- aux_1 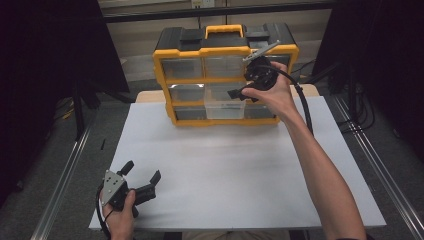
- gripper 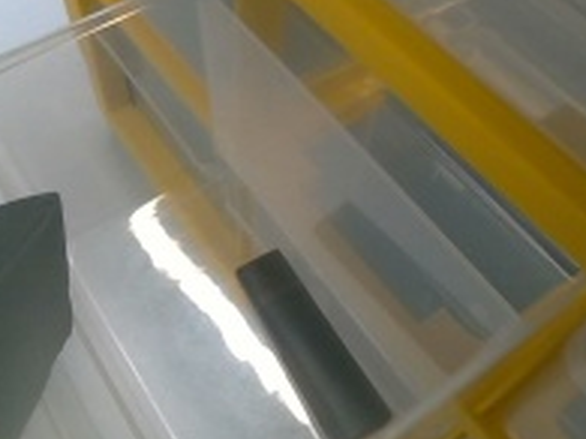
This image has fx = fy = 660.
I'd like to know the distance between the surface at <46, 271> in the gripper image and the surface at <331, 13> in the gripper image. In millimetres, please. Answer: approx. 92 millimetres
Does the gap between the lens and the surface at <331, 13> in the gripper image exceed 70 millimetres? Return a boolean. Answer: true
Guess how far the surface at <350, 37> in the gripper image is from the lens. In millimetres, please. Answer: approx. 145 millimetres
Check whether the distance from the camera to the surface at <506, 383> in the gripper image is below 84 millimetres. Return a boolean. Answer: false
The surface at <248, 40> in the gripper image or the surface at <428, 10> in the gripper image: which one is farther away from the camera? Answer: the surface at <248, 40> in the gripper image
